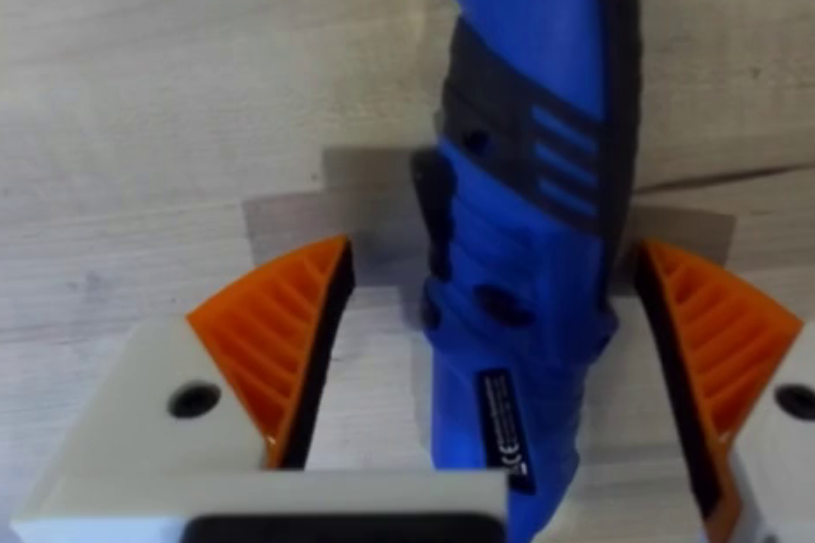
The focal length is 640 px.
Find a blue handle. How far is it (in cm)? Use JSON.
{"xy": [526, 218], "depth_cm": 17.3}
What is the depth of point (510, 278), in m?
0.178
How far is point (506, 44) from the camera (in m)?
0.136
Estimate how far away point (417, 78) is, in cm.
17.5
